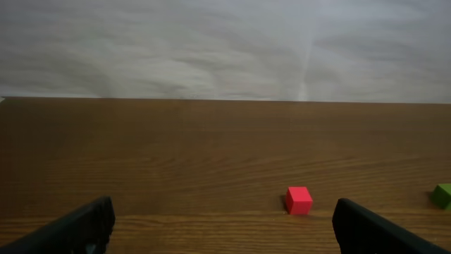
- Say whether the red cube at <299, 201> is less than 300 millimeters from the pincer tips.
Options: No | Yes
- Yes
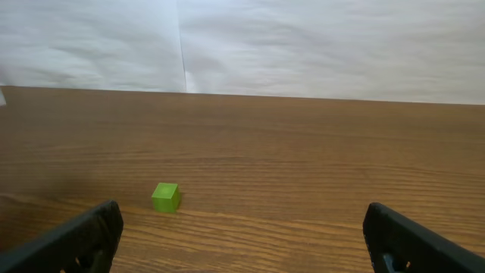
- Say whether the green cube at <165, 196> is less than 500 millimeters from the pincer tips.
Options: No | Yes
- Yes
